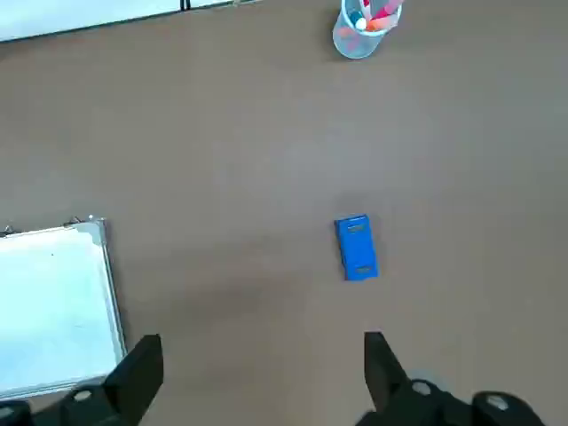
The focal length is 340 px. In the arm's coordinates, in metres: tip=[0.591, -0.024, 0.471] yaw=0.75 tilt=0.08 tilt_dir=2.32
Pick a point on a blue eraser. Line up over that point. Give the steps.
Blue eraser: at (353, 231)
Spot straight below the gripper: (281, 235)
Gap right in the picture ≈ 0.123 m
Gap up in the picture ≈ 0.009 m
Picture right, in the arm's axes = (cos(yaw), sin(yaw)) = (cos(0.75), sin(0.75)) = (0.732, 0.682)
Picture up, in the arm's axes = (-sin(yaw), cos(yaw)) = (-0.682, 0.732)
Move = gap right × picture right + gap up × picture up = 0.123 × (0.732, 0.682) + 0.009 × (-0.682, 0.732) = (0.084, 0.090) m
Target = tip + move = (0.591, -0.024) + (0.084, 0.090) = (0.675, 0.066) m
Length of the move = √(0.084² + 0.090²) = 0.123 m
Lined up before the move (within 0.02 m)? 0.123 ≥ 0.02, so no
